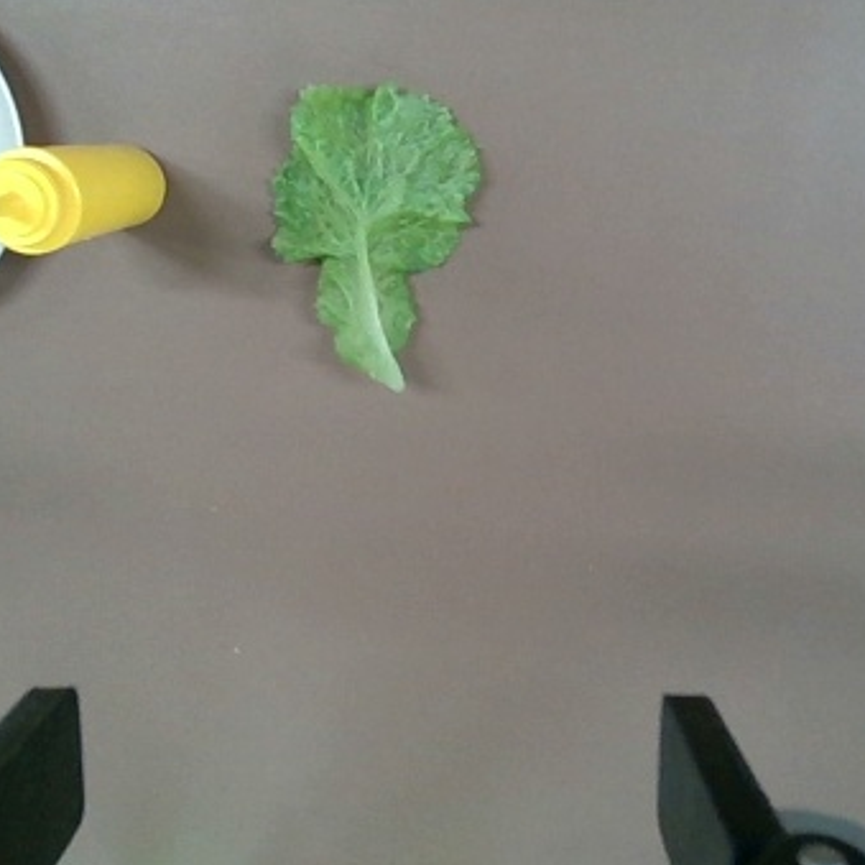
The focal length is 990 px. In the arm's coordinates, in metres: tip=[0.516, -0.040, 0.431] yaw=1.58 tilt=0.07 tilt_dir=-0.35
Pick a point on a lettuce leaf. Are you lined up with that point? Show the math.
Lettuce leaf: at (378, 174)
Going straight down, the gripper lands at: (437, 327)
Error right in the image ≈ -0.032 m
Error up in the image ≈ 0.089 m
Image right, in the arm's axes = (cos(yaw), sin(yaw)) = (cos(1.58), sin(1.58)) = (-0.009, 1.000)
Image up, in the arm's axes = (-sin(yaw), cos(yaw)) = (-1.000, -0.009)
Move = error right × image right + error up × image up = -0.032 × (-0.009, 1.000) + 0.089 × (-1.000, -0.009) = (-0.089, -0.033) m
New position = tip + move = (0.516, -0.040) + (-0.089, -0.033) = (0.427, -0.073) m
Length of the move = √((-0.089)² + (-0.033)²) = 0.095 m
Lined up (within 0.02 m)? 0.095 ≥ 0.02, so no
